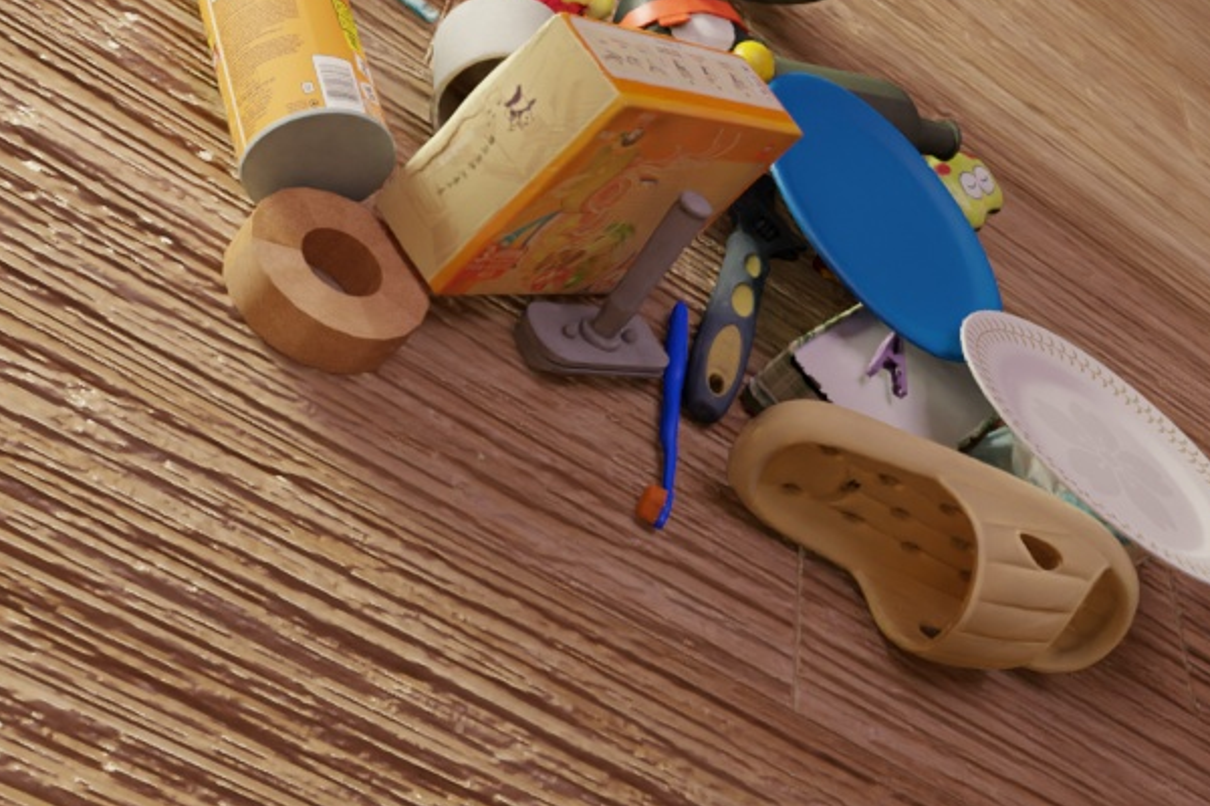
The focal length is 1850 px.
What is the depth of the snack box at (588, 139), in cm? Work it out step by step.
Opposite edges: (431, 293), (713, 50)
True size ≈ 19.7 cm
Apparent size = √((713 − 431)² + (293 − 50)²) = 372 px
Distance = focal length × true size / apparent size = 1850 × 19.7 / 372 = 98.0 cm
